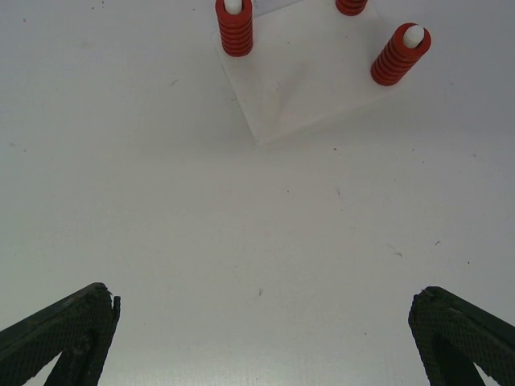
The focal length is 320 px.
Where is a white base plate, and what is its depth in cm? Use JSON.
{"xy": [302, 78], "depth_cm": 30.1}
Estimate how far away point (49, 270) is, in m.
0.282
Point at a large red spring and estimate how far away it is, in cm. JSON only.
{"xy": [396, 60], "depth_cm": 26.0}
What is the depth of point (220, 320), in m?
0.278
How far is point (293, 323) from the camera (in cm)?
27.8
